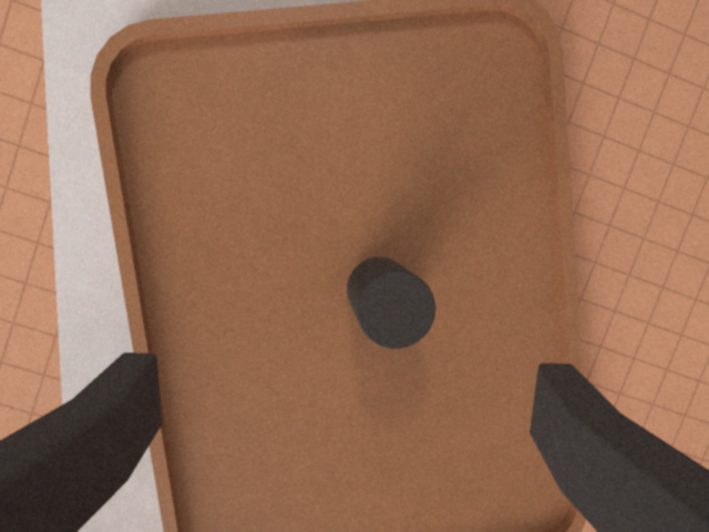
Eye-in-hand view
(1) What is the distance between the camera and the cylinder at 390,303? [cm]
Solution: 20.5 centimetres
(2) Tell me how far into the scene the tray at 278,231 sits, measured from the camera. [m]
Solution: 0.247 metres
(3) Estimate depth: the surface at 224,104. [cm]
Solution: 23.8 centimetres
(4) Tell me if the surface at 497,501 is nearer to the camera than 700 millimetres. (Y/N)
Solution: Y
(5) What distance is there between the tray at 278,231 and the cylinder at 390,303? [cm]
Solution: 6.9 centimetres
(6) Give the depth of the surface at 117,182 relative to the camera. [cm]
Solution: 23.1 centimetres
